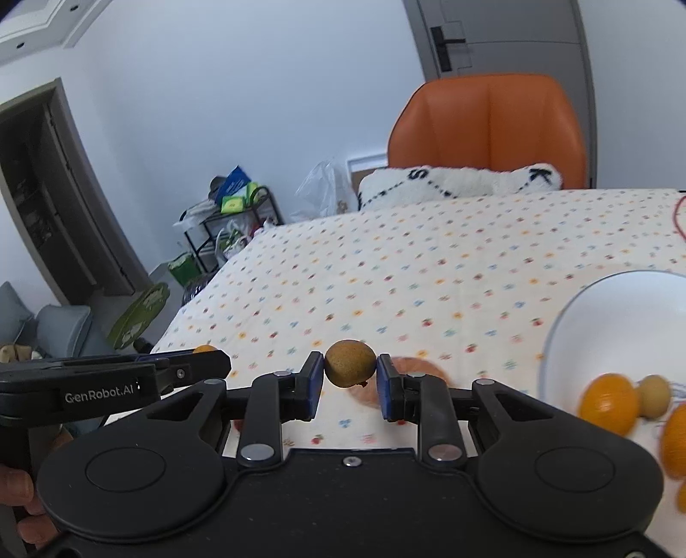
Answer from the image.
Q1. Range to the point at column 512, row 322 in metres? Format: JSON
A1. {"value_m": 0.224}

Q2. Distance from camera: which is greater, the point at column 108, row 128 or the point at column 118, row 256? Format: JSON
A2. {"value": "point at column 118, row 256"}

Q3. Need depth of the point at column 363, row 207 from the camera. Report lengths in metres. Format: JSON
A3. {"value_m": 0.740}

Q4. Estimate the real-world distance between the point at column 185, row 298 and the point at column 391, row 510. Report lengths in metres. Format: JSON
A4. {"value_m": 2.028}

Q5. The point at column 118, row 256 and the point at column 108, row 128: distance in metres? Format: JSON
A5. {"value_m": 1.066}

